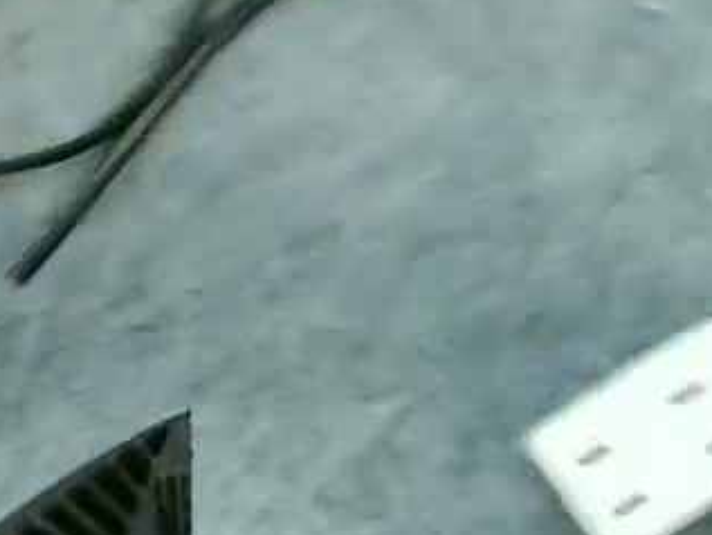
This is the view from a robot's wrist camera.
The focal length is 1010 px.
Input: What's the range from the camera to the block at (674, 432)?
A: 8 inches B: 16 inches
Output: A
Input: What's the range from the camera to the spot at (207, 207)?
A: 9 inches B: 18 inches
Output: A
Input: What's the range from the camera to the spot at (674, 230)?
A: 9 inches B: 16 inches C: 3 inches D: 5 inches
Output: A
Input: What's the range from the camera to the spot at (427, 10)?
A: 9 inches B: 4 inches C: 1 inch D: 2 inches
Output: A
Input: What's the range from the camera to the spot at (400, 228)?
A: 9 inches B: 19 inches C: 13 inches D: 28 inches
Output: A
